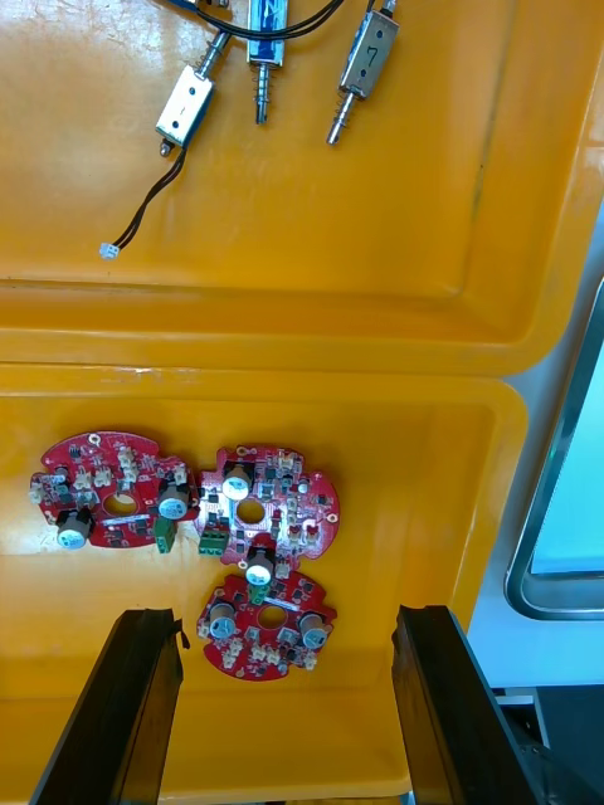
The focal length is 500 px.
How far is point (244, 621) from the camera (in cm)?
33.4
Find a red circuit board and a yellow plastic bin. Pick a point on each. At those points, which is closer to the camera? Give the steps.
Red circuit board: pixel (252, 649), depth ≈ 33.9 cm
Yellow plastic bin: pixel (422, 491), depth ≈ 30.5 cm
Comparison: 30.5 < 33.9
Closer to the camera: yellow plastic bin
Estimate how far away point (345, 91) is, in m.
0.22
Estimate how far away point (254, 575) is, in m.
0.30
